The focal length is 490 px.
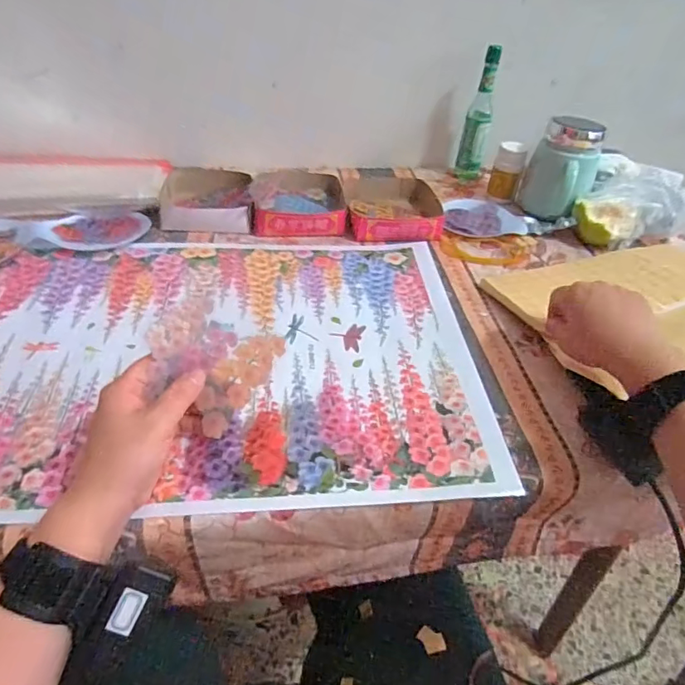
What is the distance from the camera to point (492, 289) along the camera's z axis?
54.8 cm

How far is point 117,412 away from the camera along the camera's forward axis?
332 millimetres

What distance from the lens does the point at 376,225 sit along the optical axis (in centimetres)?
61.9

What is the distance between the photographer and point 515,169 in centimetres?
72.9

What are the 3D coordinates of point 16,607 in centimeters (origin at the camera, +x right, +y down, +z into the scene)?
(-18.5, 15.0, 27.8)

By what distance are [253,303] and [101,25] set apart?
465 millimetres

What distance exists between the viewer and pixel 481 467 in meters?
0.40

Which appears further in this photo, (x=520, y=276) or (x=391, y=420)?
(x=520, y=276)

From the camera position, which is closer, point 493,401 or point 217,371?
point 217,371

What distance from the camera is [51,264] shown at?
0.54 meters

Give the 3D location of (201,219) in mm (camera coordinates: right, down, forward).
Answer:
(-177, -155, 618)

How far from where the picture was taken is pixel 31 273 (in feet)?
1.75

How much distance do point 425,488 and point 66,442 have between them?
28.5 cm

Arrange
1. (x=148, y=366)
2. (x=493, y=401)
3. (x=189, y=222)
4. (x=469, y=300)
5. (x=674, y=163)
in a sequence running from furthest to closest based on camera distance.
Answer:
(x=674, y=163) > (x=189, y=222) > (x=469, y=300) > (x=493, y=401) > (x=148, y=366)

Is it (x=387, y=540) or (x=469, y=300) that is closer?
(x=387, y=540)

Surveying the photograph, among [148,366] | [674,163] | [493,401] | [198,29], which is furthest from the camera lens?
[674,163]

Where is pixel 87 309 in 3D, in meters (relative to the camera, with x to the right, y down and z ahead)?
(-0.258, -0.033, 0.498)

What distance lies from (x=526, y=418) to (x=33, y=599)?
1.260ft

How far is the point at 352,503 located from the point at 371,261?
1.037 ft

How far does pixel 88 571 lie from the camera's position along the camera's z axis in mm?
301

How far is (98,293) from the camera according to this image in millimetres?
518

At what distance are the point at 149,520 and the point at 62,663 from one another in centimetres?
9.1

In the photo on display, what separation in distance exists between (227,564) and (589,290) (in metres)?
0.37
